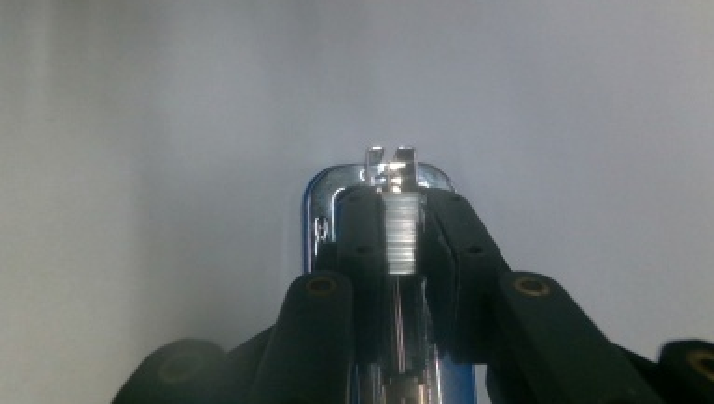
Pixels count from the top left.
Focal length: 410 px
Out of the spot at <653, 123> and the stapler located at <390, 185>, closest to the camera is the stapler located at <390, 185>.
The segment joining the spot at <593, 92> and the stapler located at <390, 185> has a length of 0.129m.
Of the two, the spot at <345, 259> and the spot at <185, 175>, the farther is the spot at <185, 175>.
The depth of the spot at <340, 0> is 0.183m.
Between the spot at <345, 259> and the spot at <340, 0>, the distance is 0.148m.
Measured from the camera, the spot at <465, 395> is 0.110m away.
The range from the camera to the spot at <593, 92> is 0.174m.
